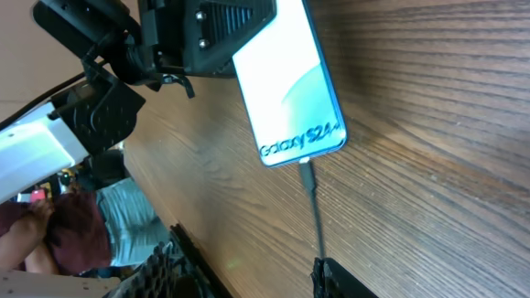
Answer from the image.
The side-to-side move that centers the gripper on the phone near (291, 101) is 2.8 centimeters to the right.
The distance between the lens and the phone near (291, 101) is 20.6 centimeters.
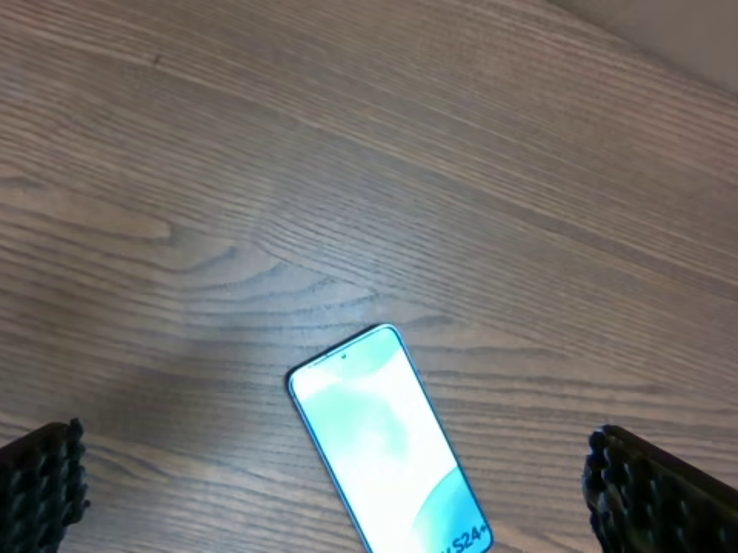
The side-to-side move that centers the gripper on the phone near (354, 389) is 2.1 centimeters to the right.
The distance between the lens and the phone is 29.7 centimeters.
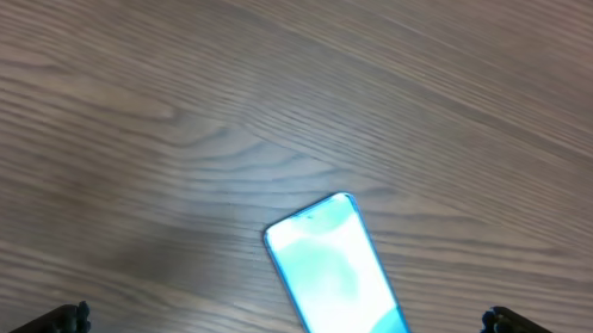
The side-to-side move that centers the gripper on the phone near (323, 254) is 3.9 centimeters to the right.
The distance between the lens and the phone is 29.2 centimeters.
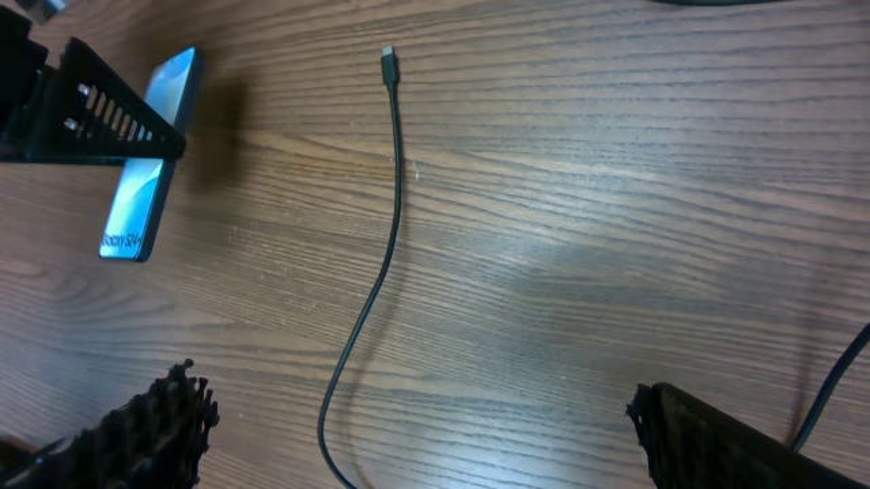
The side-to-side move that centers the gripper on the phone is 18.5 centimeters to the left.
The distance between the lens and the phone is 30.8 centimeters.
